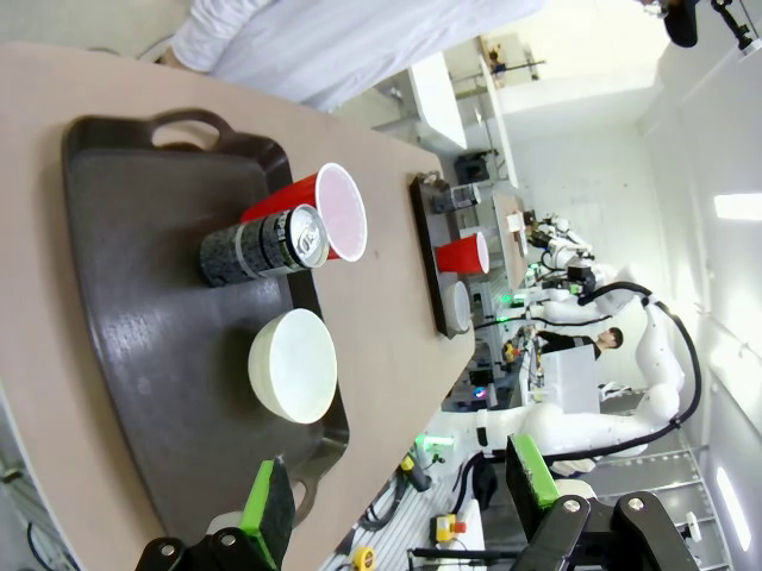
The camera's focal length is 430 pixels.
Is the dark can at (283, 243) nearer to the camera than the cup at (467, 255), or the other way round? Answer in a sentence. Comparing how far the cup at (467, 255) and the dark can at (283, 243) are from the camera, the nearer is the dark can.
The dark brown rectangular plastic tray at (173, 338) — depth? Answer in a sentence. The dark brown rectangular plastic tray at (173, 338) is at a depth of 35.3 centimetres.
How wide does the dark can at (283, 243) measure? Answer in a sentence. The physical width of the dark can at (283, 243) comes out to 4.8 centimetres.
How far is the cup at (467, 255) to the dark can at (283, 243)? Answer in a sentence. The estimated distance from the dark can at (283, 243) to the cup at (467, 255) is 68.7 centimetres.
